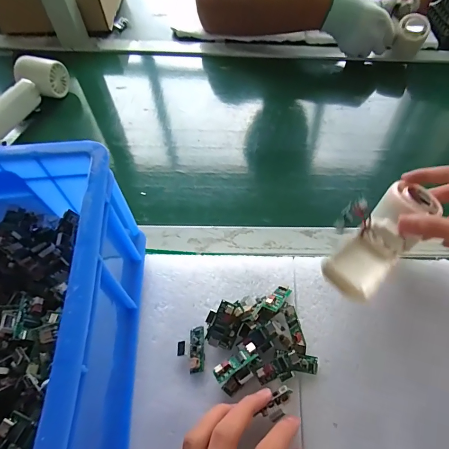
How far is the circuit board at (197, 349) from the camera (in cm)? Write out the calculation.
Opposite edges: (198, 326), (196, 373)
Actual span ≈ 4.1 cm
Span in the image = √((198 − 196)² + (373 − 326)²) = 47 px
Focal length ≈ 340 px
Distance from the camera = focal length × actual span ÷ span in the image = 340 × 4.1 ÷ 47 = 29.7 cm
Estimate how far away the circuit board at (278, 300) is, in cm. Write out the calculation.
Opposite edges: (266, 308), (288, 287)
Actual span ≈ 2.8 cm
Span in the image = √((288 − 266)² + (308 − 287)²) = 30 px
Distance from the camera = focal length × actual span ÷ span in the image = 340 × 2.8 ÷ 30 = 31.7 cm
